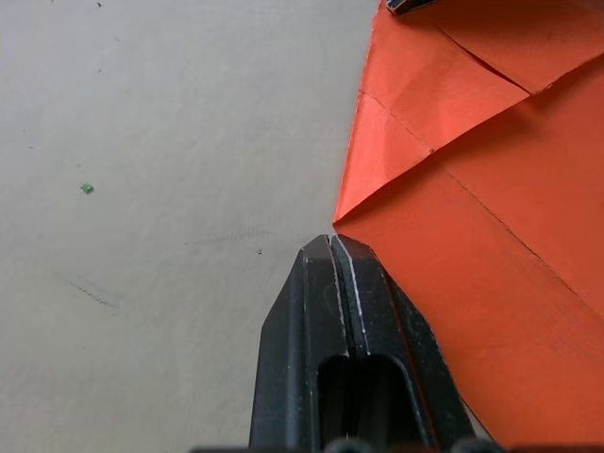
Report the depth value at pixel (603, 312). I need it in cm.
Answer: 8.8 cm
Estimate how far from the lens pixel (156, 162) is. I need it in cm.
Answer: 11.3 cm
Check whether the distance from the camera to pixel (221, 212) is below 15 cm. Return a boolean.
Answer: true
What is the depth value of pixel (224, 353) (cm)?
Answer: 9.0 cm
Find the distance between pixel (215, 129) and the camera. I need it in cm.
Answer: 11.7 cm
